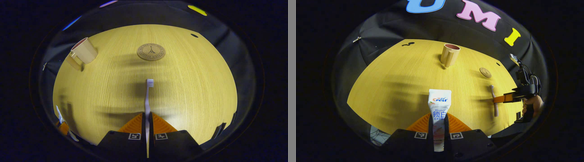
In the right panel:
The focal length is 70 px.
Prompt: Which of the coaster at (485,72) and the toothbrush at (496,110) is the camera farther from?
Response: The coaster is deeper.

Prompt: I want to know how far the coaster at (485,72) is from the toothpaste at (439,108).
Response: Roughly 37.1 cm.

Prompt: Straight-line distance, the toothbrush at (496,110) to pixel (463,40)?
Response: Around 61.1 cm.

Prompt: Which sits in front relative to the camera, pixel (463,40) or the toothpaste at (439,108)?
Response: Pretty sure it's the toothpaste at (439,108).

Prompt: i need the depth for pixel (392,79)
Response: 21.0 cm, roughly.

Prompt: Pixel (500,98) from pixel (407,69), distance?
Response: Straight line: 38.1 cm.

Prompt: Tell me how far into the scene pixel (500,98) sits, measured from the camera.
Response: It's about 19.3 cm away.

